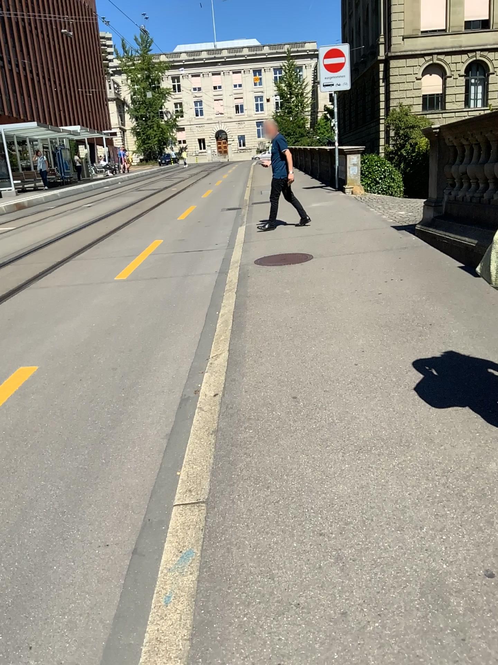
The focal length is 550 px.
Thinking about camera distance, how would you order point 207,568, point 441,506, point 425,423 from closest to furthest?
point 207,568
point 441,506
point 425,423

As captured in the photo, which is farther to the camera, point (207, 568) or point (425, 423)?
point (425, 423)

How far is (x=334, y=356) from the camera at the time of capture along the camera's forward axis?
366 cm

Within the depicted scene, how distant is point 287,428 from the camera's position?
2.81 meters

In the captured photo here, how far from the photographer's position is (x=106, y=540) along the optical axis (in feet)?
7.43

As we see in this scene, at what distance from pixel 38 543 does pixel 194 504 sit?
662 millimetres

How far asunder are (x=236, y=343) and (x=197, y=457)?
1.50 m

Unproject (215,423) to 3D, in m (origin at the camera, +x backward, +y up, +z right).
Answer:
(-2.96, -0.50, -0.19)

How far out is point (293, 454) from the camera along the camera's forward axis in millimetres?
2568

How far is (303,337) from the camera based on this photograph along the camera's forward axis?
158 inches

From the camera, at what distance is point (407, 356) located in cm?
358

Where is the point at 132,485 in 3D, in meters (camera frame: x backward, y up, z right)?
(-2.62, -0.73, -0.56)

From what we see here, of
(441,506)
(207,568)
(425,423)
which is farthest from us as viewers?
(425,423)

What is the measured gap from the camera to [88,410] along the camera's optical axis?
3.47 meters

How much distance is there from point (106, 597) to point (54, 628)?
0.19m

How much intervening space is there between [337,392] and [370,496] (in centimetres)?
98

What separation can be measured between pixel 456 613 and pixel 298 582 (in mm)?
491

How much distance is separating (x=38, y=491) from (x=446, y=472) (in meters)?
1.87

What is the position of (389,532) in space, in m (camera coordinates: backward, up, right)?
(-2.01, -0.73, 0.50)

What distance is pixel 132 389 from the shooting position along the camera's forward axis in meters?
3.73

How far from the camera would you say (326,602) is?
5.71 feet

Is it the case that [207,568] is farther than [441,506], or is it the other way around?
[441,506]
